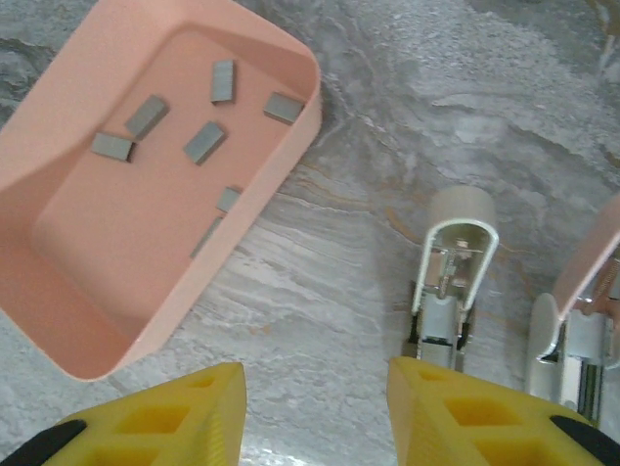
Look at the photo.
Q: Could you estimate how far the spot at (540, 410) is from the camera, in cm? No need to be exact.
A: Approx. 6 centimeters.
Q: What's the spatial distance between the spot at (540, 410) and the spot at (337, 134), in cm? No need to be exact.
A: Approx. 17 centimeters.
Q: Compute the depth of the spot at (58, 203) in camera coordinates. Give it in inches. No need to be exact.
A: Approx. 9 inches.
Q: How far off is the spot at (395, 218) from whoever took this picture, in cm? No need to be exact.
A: Approx. 19 centimeters.
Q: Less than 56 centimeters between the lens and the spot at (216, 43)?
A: Yes.
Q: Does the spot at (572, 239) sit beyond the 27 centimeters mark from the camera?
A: No.
